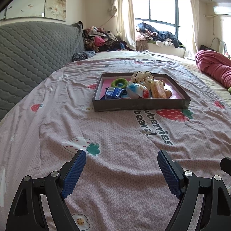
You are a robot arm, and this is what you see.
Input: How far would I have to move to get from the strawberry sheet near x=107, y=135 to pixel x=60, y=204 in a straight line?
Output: 18.9 centimetres
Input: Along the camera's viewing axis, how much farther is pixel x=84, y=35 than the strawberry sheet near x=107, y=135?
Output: 118.7 centimetres
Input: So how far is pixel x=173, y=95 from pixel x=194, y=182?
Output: 36.3 centimetres
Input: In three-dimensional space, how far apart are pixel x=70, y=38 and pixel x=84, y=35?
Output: 57.8 centimetres
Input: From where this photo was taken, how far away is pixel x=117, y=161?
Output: 17.7 centimetres
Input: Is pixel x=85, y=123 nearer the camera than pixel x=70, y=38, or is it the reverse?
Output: pixel x=85, y=123
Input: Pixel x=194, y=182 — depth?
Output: 5.3 centimetres
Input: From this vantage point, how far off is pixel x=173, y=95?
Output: 35.7 centimetres
